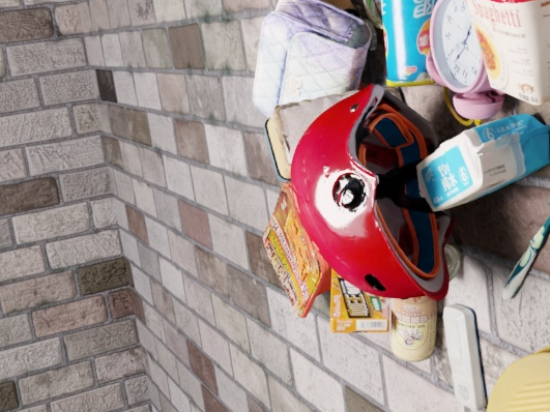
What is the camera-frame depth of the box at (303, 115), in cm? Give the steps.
Opposite edges: (356, 91), (282, 180)
Physical size across the line of sight ≈ 14.0 cm
Size in pixels = √((356 − 282)² + (180 − 91)²) = 116 px
Focal length ≈ 950 px
Distance from the camera = focal length × physical size / size in pixels = 950 × 14.0 / 116 = 114.7 cm
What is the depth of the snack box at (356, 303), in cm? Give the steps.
Opposite edges: (330, 310), (390, 310)
Physical size across the line of sight ≈ 7.9 cm
Size in pixels = 390 − 330 = 60 px
Distance from the camera = focal length × physical size / size in pixels = 950 × 7.9 / 60 = 125.1 cm
